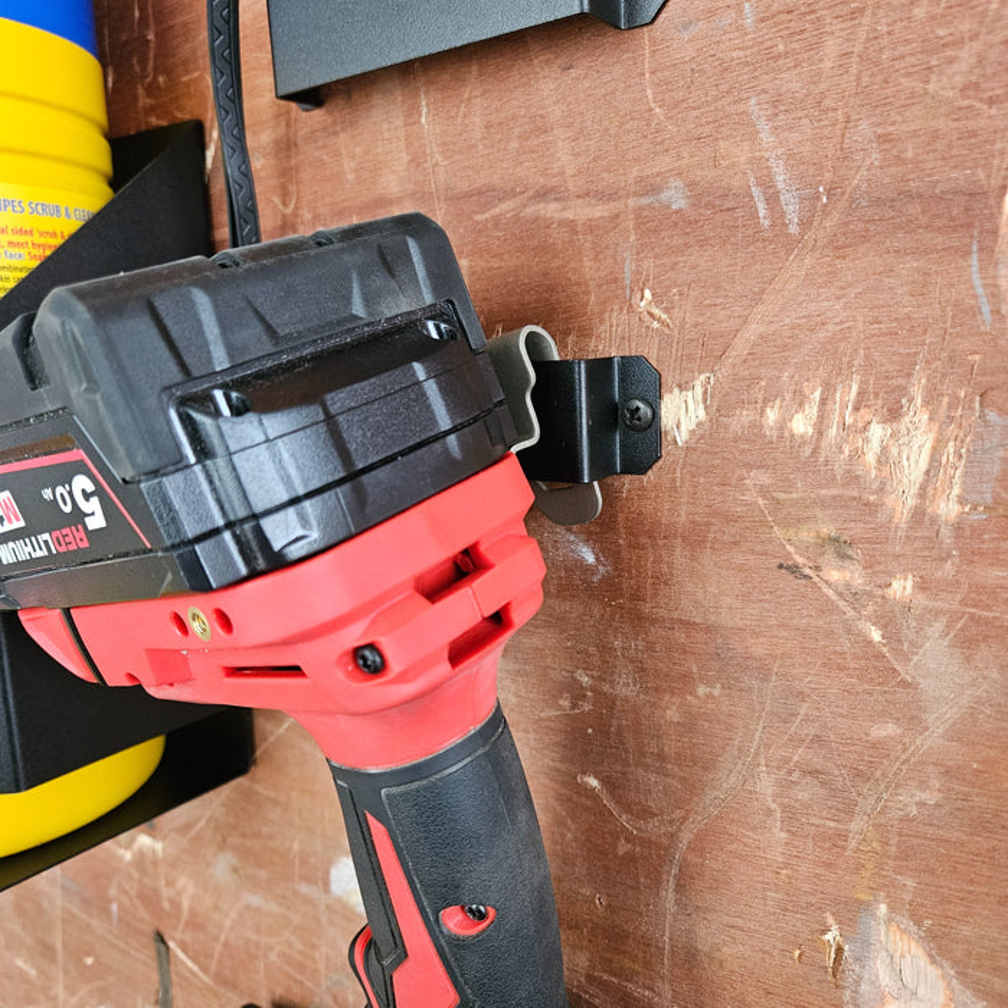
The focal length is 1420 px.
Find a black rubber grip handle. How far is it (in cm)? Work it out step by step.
Pixel: (454, 880)
Edge pixels: (431, 756), (474, 1007)
Span in the image = sqrt((474 - 431)^2 + (1007 - 756)^2) = 255 px
Physical span ≈ 6.1 cm
Distance = focal length * physical span / span in the image = 1420 * 6.1 / 255 = 34.0 cm
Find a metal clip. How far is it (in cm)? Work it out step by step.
Pixel: (576, 419)
Edge pixels: (523, 329), (601, 509)
Span in the image = sqrt((601 - 523)^2 + (509 - 329)^2) = 196 px
Physical span ≈ 5.0 cm
Distance = focal length * physical span / span in the image = 1420 * 5.0 / 196 = 36.2 cm
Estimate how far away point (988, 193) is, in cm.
31.0
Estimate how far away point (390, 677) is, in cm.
30.5
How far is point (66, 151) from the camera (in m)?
0.406
